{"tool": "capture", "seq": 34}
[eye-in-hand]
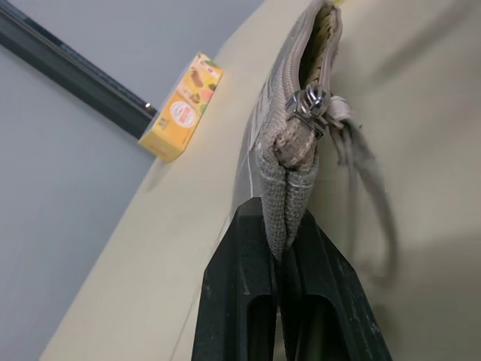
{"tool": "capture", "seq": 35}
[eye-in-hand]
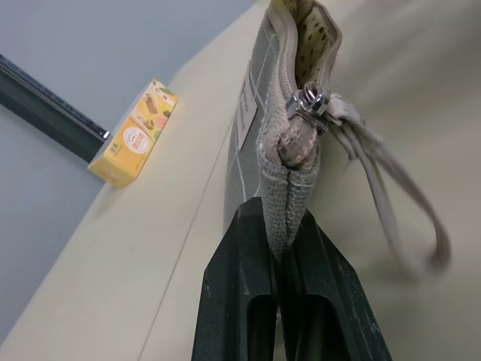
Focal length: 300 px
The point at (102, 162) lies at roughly 43.9cm from the camera.
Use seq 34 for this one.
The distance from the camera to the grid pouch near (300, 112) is 6.5cm.
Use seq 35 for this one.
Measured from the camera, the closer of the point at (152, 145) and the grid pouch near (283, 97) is the grid pouch near (283, 97).
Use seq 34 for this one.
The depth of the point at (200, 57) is 55.3cm.
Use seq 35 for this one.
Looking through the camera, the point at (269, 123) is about 6.9cm away.
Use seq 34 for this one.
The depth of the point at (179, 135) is 46.6cm.
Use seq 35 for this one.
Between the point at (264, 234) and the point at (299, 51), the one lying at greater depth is the point at (299, 51).
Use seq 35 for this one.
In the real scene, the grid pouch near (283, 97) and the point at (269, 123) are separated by 0.9cm, point to point.
